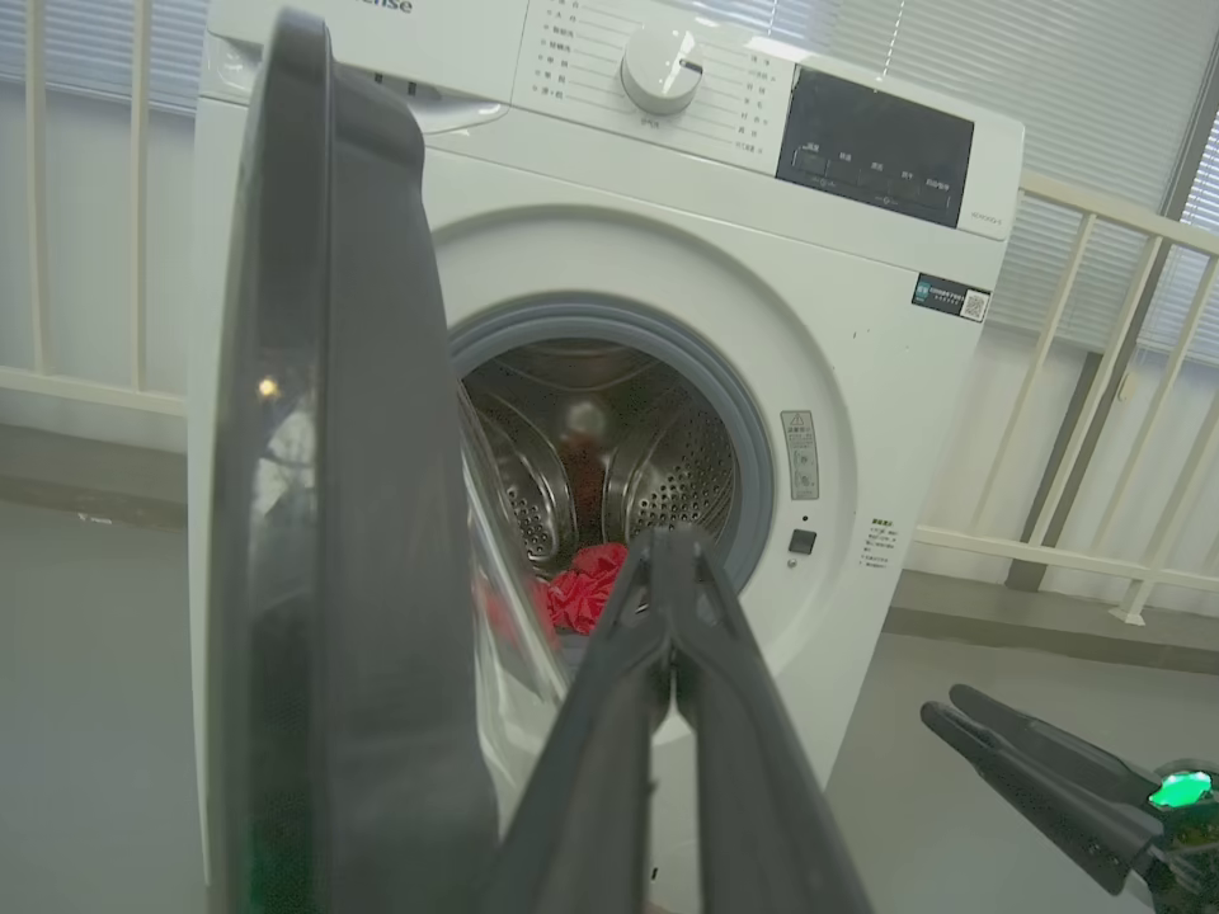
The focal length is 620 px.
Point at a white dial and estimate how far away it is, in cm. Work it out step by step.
Pixel: (662, 67)
Edge pixels: (620, 71), (702, 71)
Span in the image = 702 - 620 = 82 px
Actual span ≈ 5.6 cm
Depth = focal length · actual span / span in the image = 620 · 5.6 / 82 = 42.3 cm
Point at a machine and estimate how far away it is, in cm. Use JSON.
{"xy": [718, 205], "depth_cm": 44.2}
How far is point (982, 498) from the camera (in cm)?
149.4
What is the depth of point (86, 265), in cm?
106.3
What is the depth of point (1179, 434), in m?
1.350
